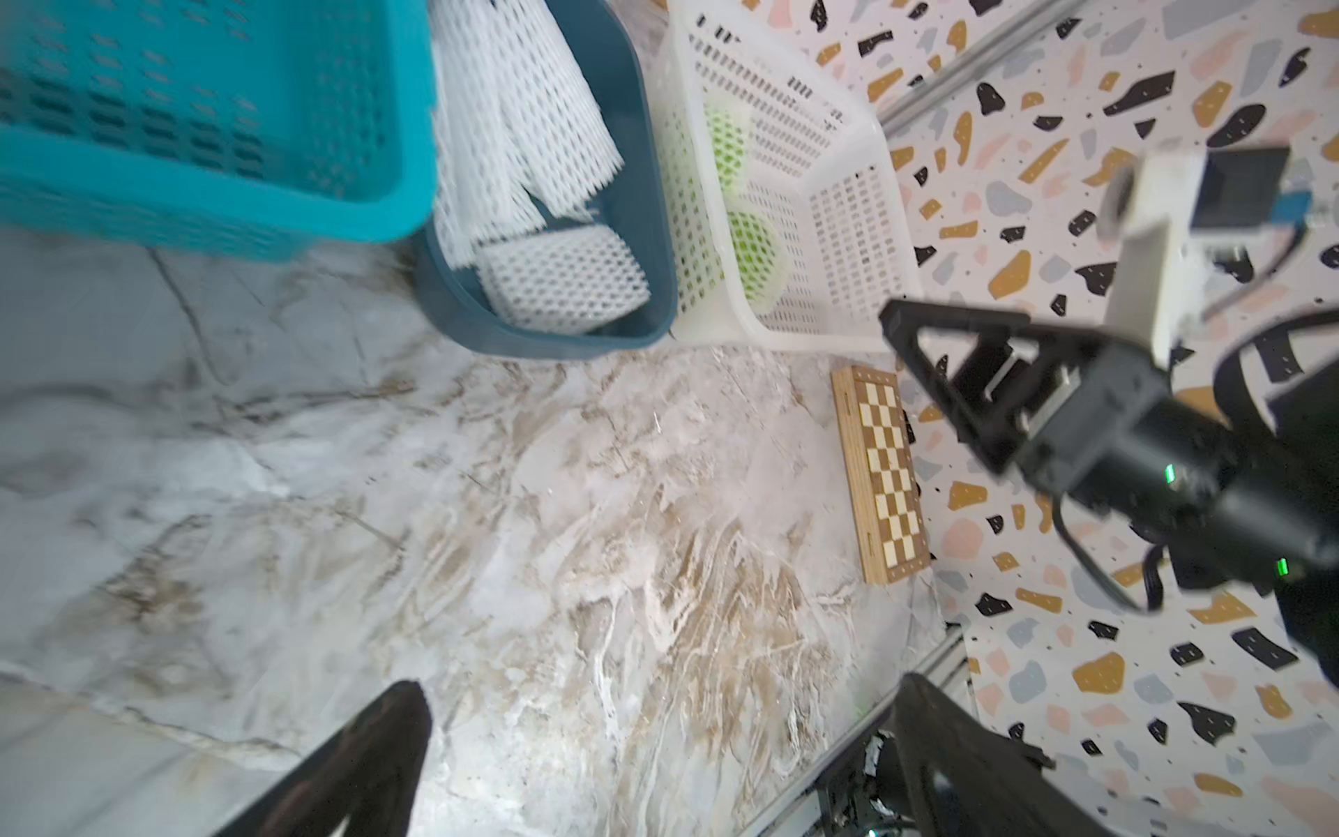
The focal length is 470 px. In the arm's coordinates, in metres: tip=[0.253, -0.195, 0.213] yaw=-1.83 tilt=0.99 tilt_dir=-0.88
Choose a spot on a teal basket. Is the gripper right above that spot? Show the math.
Teal basket: at (216, 126)
Spot straight below the gripper: (400, 629)
Gap right in the image ≈ -0.112 m
Gap up in the image ≈ 0.218 m
Image right, in the arm's axes = (cos(yaw), sin(yaw)) = (cos(-1.83), sin(-1.83)) = (-0.256, -0.967)
Image up, in the arm's axes = (-sin(yaw), cos(yaw)) = (0.967, -0.256)
Move = gap right * image right + gap up * image up = -0.112 * (-0.256, -0.967) + 0.218 * (0.967, -0.256) = (0.239, 0.052) m
Goal = tip + move = (0.253, -0.195) + (0.239, 0.052) = (0.492, -0.143) m
Length of the move = sqrt(0.239^2 + 0.052^2) = 0.245 m
Lined up (within 0.02 m)? 0.245 >= 0.02, so no
